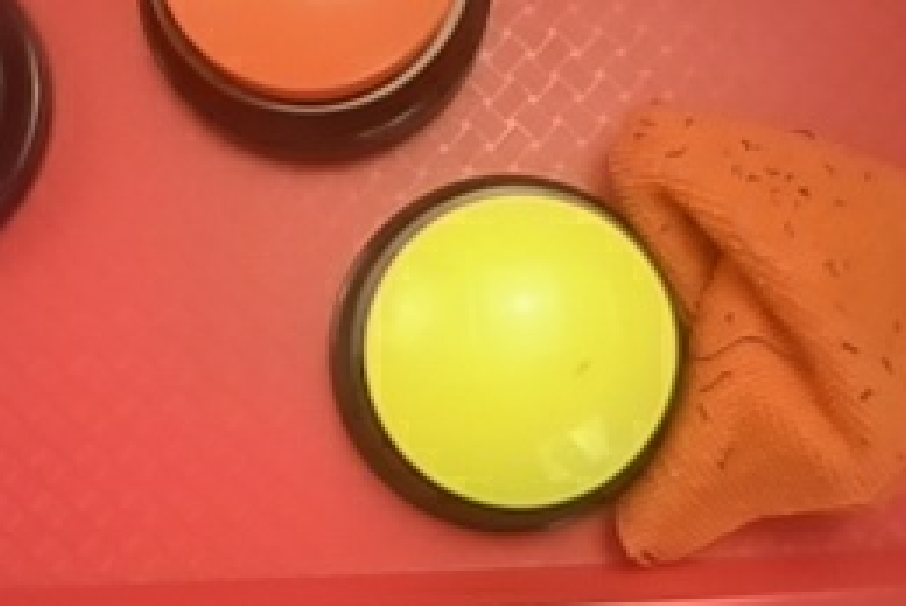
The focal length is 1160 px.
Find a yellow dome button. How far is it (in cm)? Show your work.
Position in the image: (512, 348)
Edges: (453, 519), (564, 186)
Size in pixels = √((564 − 453)² + (519 − 186)²) = 351 px
Real size ≈ 8.1 cm
Distance from the camera = focal length × real size ÷ size in pixels = 1160 × 8.1 ÷ 351 = 26.8 cm
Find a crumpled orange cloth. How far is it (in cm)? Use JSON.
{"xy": [816, 327], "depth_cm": 24.9}
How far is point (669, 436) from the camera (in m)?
0.267
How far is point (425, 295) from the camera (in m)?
0.260
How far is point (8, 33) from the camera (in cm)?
27.6
